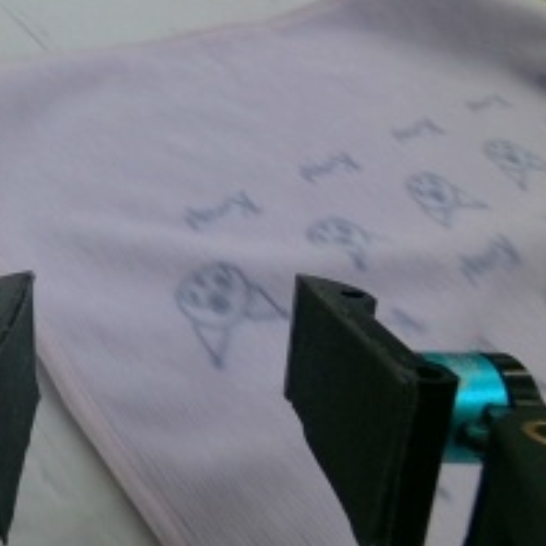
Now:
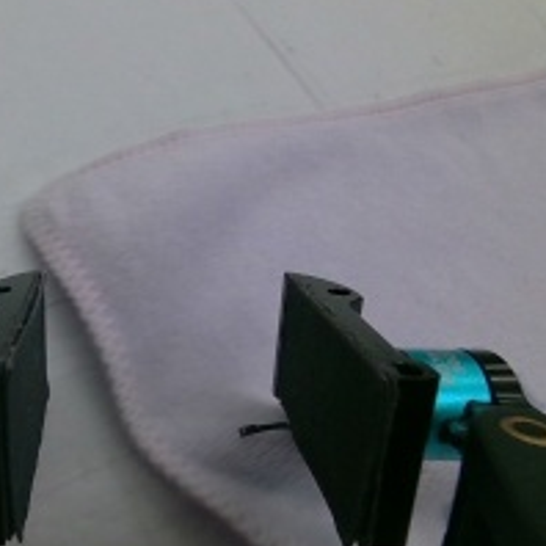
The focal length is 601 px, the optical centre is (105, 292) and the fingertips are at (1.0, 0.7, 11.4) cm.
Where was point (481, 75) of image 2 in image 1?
[228, 20]
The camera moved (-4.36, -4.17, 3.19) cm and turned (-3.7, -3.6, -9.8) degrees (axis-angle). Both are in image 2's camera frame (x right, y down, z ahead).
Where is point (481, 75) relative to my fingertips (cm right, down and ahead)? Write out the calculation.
Match in image 1: (228, 20)
Lens distortion: small
With the camera's turn undone = (228, 20) rotated by (3.7, 3.6, 9.8) degrees = (323, -4)
Disparity in x = 323 - 481 = -158 px
Pixels from centre = 323 - 105 = 218 px
Depth = (focal length × move right - pixels from centre × move ahead) / disparity = (601 × (-4.36) - 218 × 3.19) / (-158) = (-2620.36 - 695.42) / (-158) = -3315.78 / (-158) = 21.0 cm
Right of the camera ≈ 13.3 cm
Down from the camera ≈ -7.7 cm
From the fingertips = (right, down, depth) - fingertips = (13.3, -7.7, 21.0) - (1.0, 0.7, 11.4) = (12.3, -8.4, 9.6) cm
Between the fingers? no
